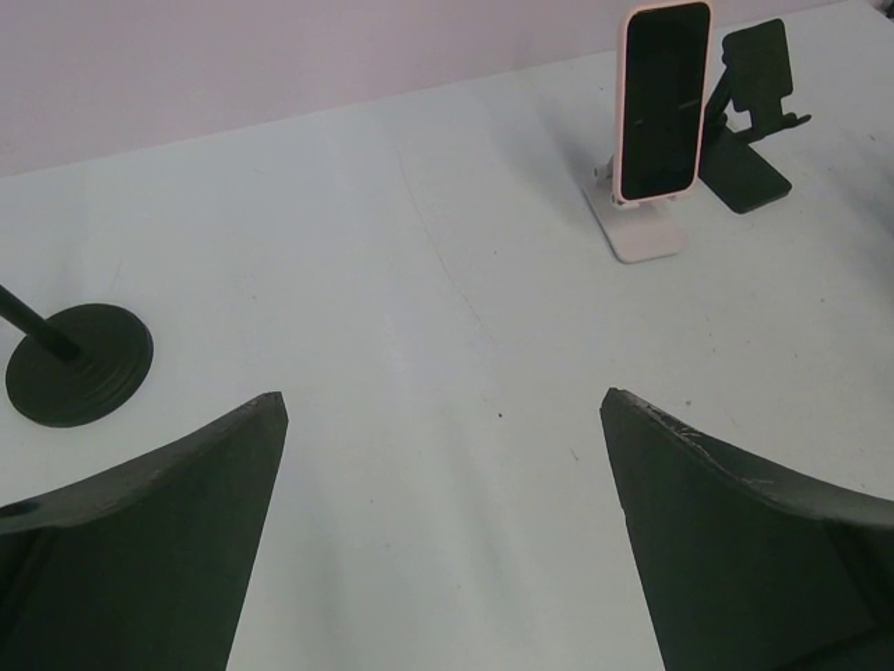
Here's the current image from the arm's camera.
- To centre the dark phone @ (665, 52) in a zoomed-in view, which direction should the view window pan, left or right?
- right
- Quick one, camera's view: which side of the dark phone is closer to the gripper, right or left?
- left
